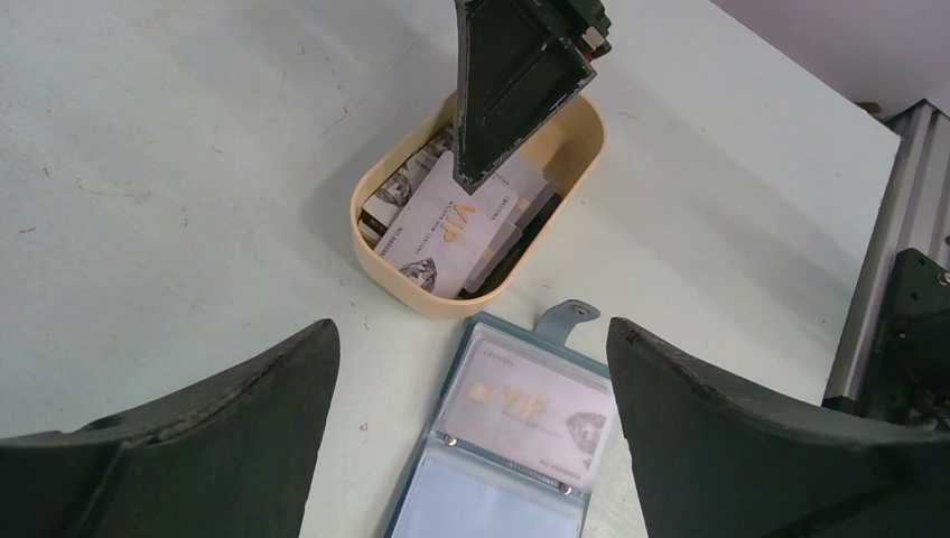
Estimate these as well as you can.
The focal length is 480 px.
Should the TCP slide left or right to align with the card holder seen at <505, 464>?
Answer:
right
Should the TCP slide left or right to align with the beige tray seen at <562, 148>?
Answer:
right
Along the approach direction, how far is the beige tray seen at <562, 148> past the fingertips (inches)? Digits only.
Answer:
8.5
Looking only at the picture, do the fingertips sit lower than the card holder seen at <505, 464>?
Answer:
no
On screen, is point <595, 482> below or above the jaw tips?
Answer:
below
